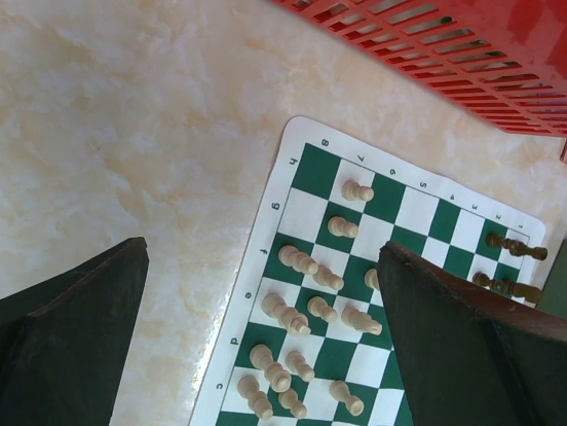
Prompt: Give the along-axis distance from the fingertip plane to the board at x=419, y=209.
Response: 0.152m

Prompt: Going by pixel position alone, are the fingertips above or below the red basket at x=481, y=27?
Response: below

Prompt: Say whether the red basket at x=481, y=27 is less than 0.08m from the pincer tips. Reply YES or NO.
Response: NO

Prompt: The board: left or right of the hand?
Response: right

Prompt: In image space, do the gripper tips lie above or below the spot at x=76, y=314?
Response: above

